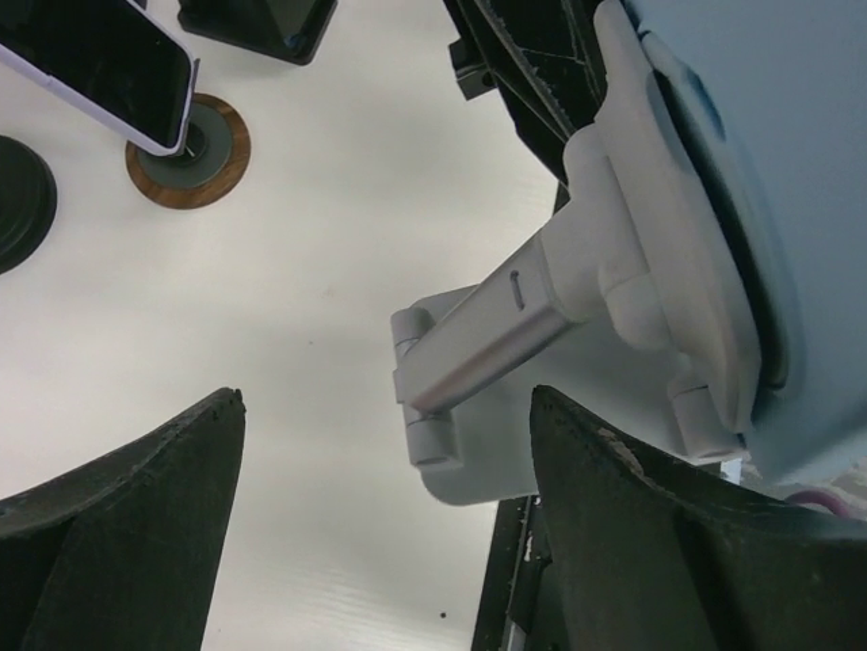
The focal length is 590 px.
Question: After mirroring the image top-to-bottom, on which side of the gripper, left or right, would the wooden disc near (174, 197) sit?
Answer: left

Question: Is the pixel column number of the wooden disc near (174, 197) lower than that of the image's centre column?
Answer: yes

